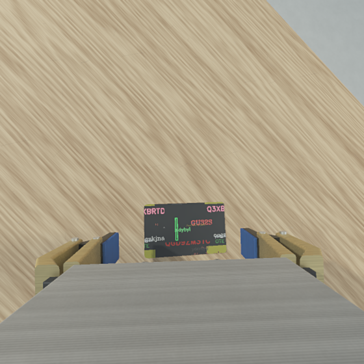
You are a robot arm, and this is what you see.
**Which would the camera see as farther away: the card near x=184, y=229 or the spot at x=298, y=93?**
The spot at x=298, y=93 is further away.

**does the spot at x=354, y=208 exceed 5 inches in distance from the camera**
Yes

**Does the spot at x=46, y=73 sit beyond the 13 inches mark from the camera?**
No

**Depth reading at the spot at x=73, y=68?**
It's 8.0 inches away.

